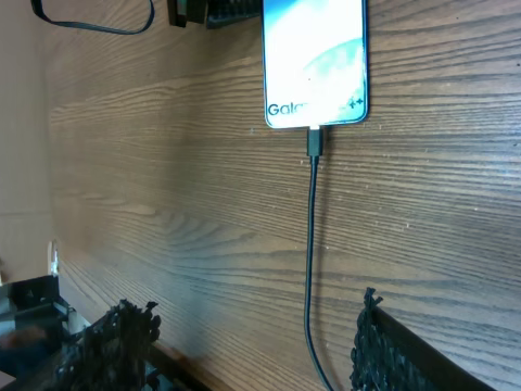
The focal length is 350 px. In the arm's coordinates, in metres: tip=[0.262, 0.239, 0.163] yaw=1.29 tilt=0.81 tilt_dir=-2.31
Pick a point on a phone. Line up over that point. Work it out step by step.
Phone: at (314, 28)
Where the gripper would land: (446, 228)
Gap right in the image ≈ -0.099 m
Gap up in the image ≈ 0.142 m
Image right, in the arm's axes = (cos(yaw), sin(yaw)) = (cos(1.29), sin(1.29)) = (0.277, 0.961)
Image up, in the arm's axes = (-sin(yaw), cos(yaw)) = (-0.961, 0.277)
Move = gap right × image right + gap up × image up = -0.099 × (0.277, 0.961) + 0.142 × (-0.961, 0.277) = (-0.164, -0.056) m
Goal = tip + move = (0.262, 0.239) + (-0.164, -0.056) = (0.098, 0.183) m
Length of the move = √((-0.164)² + (-0.056)²) = 0.173 m
Lined up to begin with (within 0.02 m)? 0.173 ≥ 0.02, so no
